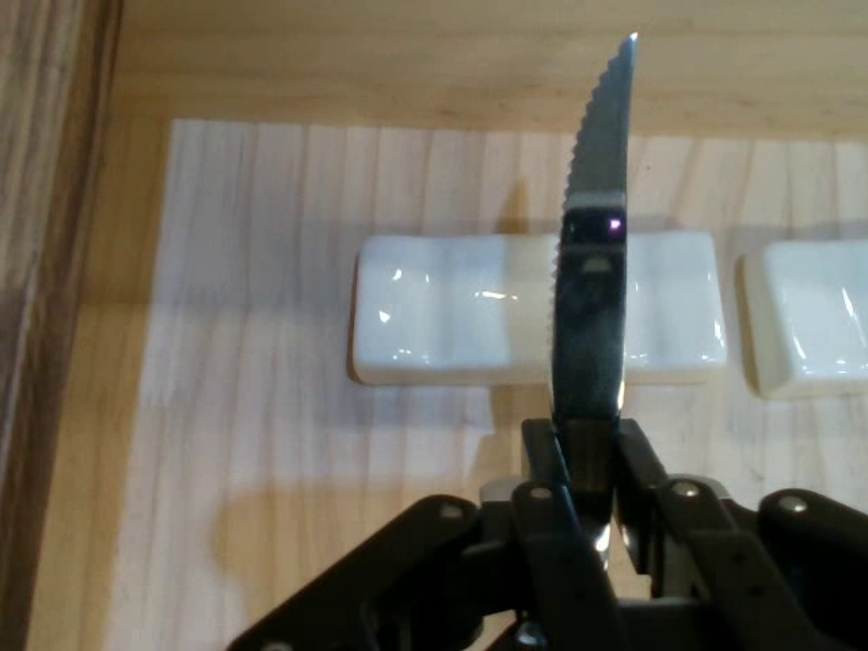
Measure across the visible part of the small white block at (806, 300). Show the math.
True size ≈ 4.4 cm
Edges: (806, 242), (806, 395)
Apparent size = 395 - 242 = 153 px
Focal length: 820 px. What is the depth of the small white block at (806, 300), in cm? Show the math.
Depth = focal length × true size / apparent size = 820 × 4.4 / 153 = 23.6 cm
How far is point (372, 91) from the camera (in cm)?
24.4
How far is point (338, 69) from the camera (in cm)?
23.3
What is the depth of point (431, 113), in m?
0.26
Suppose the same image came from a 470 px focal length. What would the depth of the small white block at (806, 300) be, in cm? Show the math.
Depth = focal length × true size / apparent size = 470 × 4.4 / 153 = 13.5 cm
